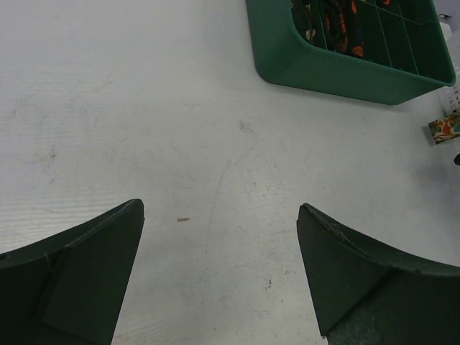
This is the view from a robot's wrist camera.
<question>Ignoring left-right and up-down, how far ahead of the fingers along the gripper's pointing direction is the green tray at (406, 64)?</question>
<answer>approximately 0.313 m</answer>
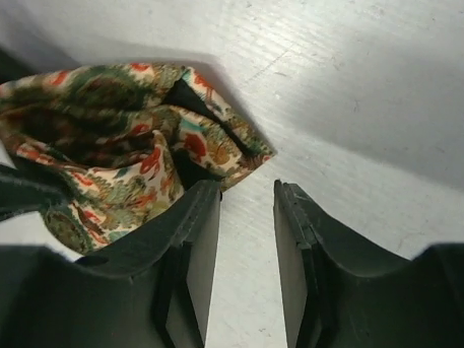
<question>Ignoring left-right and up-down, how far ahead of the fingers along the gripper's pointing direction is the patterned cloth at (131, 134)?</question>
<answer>approximately 0.037 m</answer>
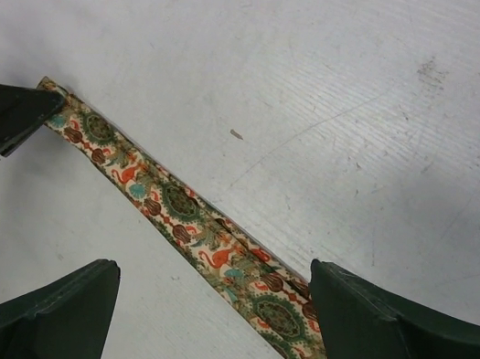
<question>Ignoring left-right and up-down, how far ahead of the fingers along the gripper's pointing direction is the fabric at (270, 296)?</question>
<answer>approximately 0.036 m</answer>
